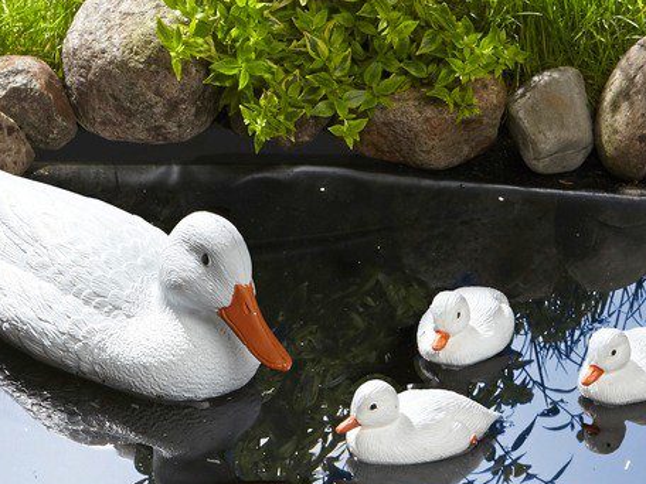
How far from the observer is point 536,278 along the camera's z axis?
13.9ft

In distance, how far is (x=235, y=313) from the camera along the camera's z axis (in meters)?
3.47

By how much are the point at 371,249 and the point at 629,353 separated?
102 cm

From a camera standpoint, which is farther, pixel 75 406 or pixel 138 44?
pixel 138 44

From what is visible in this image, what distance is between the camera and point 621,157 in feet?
15.3

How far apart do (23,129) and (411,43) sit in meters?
1.40

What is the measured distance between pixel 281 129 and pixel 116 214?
2.93ft

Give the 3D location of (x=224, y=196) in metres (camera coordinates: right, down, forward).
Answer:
(-0.35, -0.16, 4.61)

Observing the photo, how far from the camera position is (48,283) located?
3597 millimetres

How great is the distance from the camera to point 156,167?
4.72m

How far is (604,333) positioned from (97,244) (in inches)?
54.9

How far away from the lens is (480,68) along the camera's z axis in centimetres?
448

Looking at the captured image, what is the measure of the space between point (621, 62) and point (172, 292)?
6.55 ft

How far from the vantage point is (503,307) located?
3.82m

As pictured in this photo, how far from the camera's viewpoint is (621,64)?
15.2 ft

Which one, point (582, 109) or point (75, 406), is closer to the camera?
point (75, 406)

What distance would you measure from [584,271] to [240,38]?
1.35 m

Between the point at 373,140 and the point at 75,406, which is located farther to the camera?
the point at 373,140

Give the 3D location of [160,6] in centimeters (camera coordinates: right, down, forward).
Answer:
(-56, -82, 457)

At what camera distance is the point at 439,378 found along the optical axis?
12.2 feet

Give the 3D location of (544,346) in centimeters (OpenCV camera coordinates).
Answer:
(65, 31, 391)
